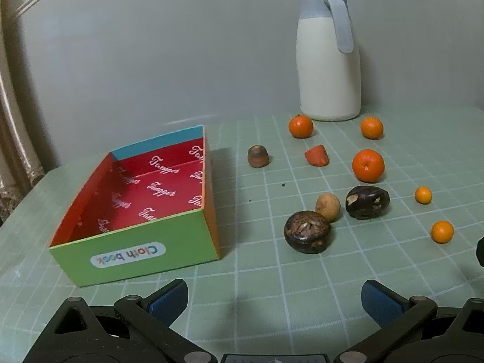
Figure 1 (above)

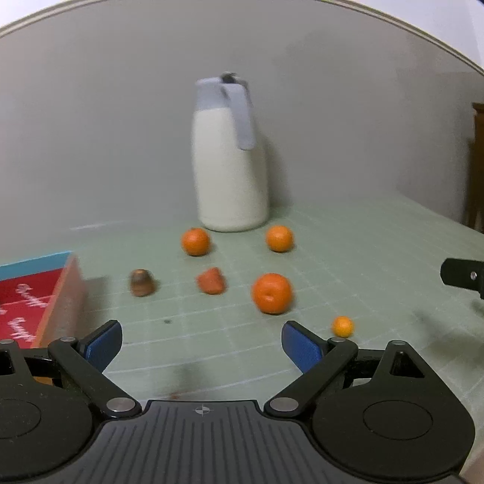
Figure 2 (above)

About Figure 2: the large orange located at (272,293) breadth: 4.0 cm
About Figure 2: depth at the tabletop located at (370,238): 39.1 cm
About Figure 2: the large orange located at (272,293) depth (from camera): 24.9 cm
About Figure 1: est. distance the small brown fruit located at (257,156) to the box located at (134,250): 21.5 cm
